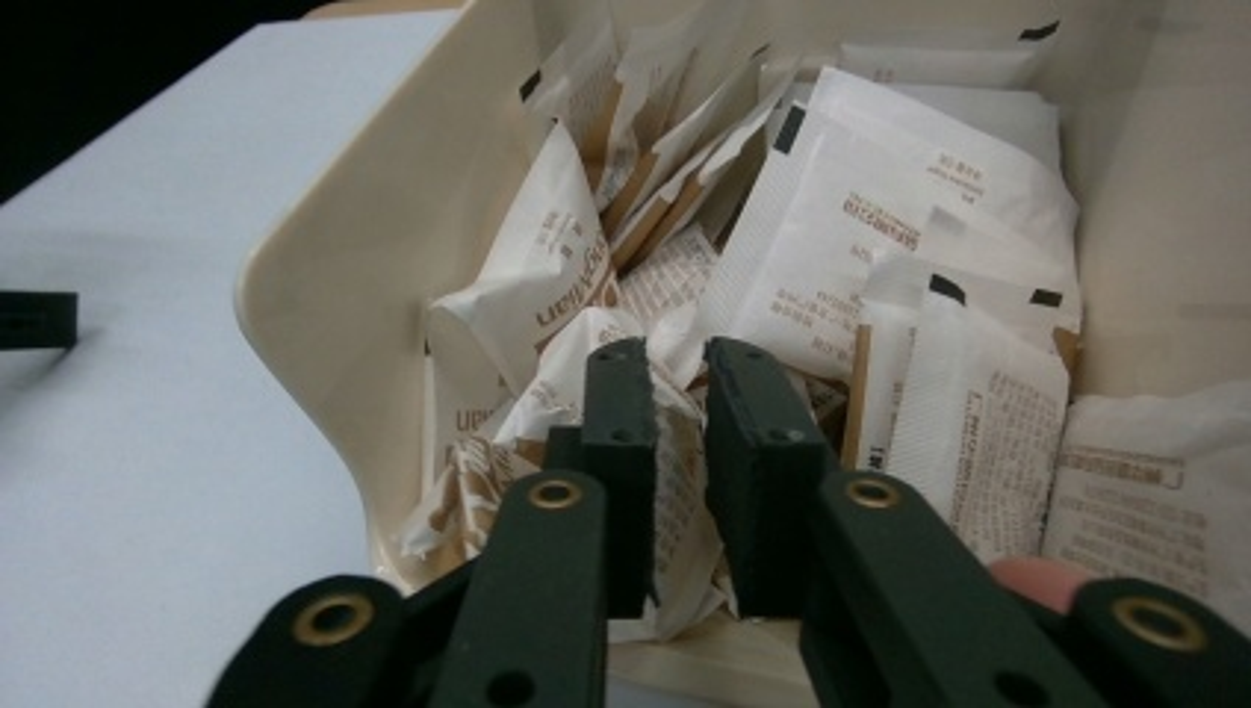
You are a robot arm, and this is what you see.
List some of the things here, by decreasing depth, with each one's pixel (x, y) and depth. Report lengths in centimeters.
- white paper packet: [573, 87], 16.1 cm
- white paper packet: [680, 269], 15.3 cm
- white paper packet: [919, 57], 15.2 cm
- white paper packet: [1028, 122], 14.7 cm
- white paper packet: [653, 69], 14.6 cm
- white paper packet: [547, 261], 13.8 cm
- white paper packet: [998, 178], 13.3 cm
- beige plastic bin: [1155, 95], 12.4 cm
- white paper packet: [556, 393], 11.6 cm
- white paper packet: [981, 420], 10.6 cm
- white paper packet: [895, 287], 10.5 cm
- white paper packet: [1152, 488], 9.8 cm
- black plastic part: [765, 449], 8.6 cm
- black plastic part: [930, 618], 6.2 cm
- black plastic part: [529, 629], 6.1 cm
- black plastic part: [1143, 644], 6.1 cm

